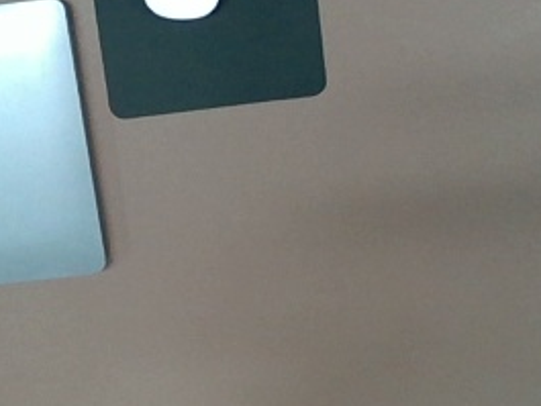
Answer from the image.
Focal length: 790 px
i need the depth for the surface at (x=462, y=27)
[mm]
Roughly 589 mm
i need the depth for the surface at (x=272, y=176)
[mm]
Roughly 610 mm
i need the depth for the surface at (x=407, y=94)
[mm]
Roughly 599 mm
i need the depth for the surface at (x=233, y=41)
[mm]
Roughly 584 mm
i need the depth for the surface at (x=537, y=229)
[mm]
Roughly 628 mm
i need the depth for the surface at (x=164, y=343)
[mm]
Roughly 641 mm
